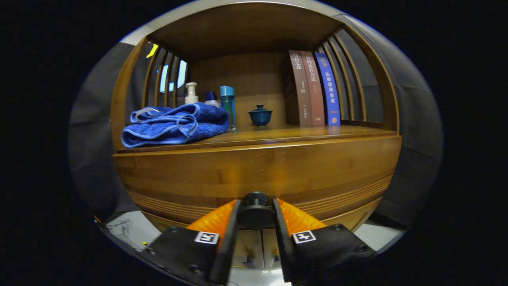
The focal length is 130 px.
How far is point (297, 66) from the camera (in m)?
0.273
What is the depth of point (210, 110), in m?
0.204
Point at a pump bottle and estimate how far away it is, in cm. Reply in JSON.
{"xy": [191, 93], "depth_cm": 33.1}
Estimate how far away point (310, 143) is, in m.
0.134
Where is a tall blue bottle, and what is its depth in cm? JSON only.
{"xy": [227, 105], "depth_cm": 34.0}
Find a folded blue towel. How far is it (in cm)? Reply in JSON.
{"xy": [174, 125], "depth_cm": 15.1}
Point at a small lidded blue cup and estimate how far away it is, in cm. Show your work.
Location: (260, 115)
Edge pixels: (251, 110), (269, 122)
Apparent span = √((269 − 251)² + (122 − 110)²) = 22 px
Real span ≈ 6.3 cm
Depth = focal length × real span / apparent span = 130 × 6.3 / 22 = 37.2 cm
